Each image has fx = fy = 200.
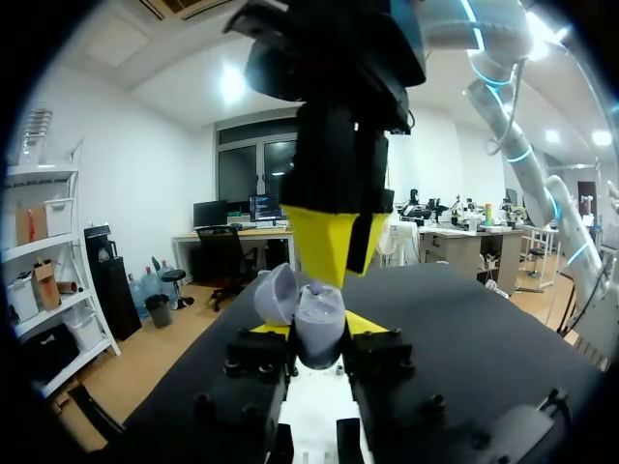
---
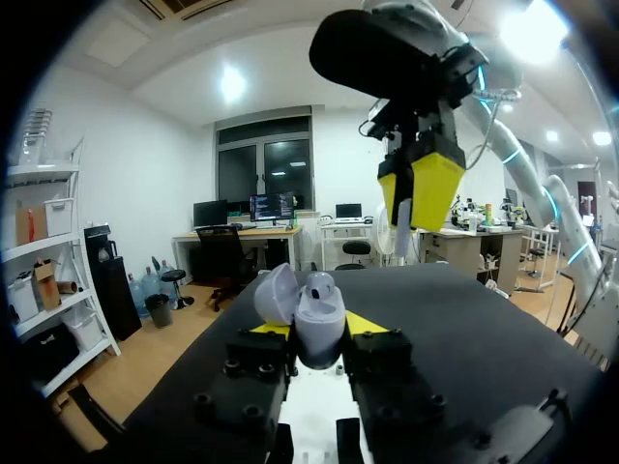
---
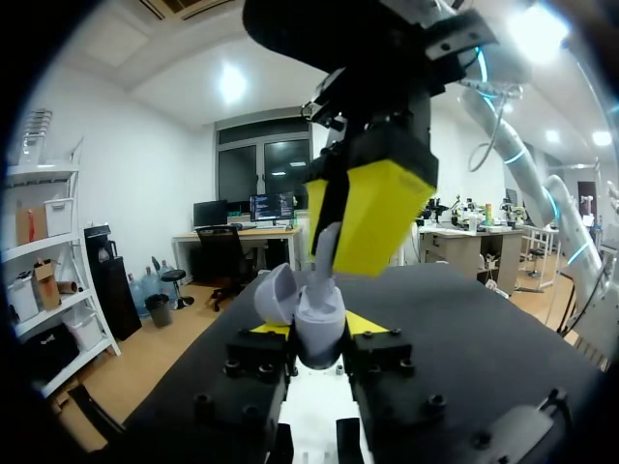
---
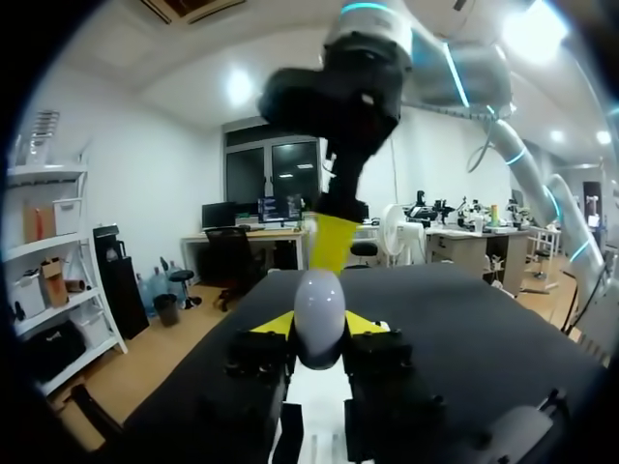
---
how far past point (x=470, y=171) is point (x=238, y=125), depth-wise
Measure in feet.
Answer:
Point (x=238, y=125) is more remote from the camera than point (x=470, y=171) by 1.8 ft.
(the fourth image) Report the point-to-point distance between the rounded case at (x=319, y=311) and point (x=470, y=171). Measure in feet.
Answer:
Taking depth into account, the rounded case at (x=319, y=311) and point (x=470, y=171) are 10.8 ft apart.
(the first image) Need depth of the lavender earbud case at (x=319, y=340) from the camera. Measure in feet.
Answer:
The camera is separated from the lavender earbud case at (x=319, y=340) by 0.3 ft.
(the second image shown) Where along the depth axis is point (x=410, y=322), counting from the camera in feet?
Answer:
Point (x=410, y=322) lies at roughly 1.1 ft from the camera.
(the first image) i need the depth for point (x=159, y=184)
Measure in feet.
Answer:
In camera coordinates, point (x=159, y=184) has a depth of 6.3 ft.
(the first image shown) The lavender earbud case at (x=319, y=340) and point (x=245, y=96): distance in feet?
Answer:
The distance of the lavender earbud case at (x=319, y=340) from point (x=245, y=96) is about 9.6 ft.
